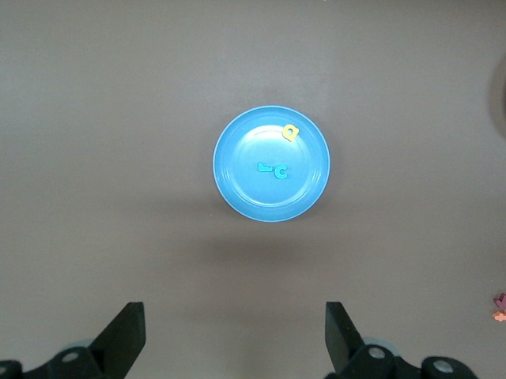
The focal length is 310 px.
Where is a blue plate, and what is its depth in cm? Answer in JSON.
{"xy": [271, 161], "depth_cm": 53.5}
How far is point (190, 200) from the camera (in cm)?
55.4
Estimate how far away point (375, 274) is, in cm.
57.1
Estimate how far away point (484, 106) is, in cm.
51.9
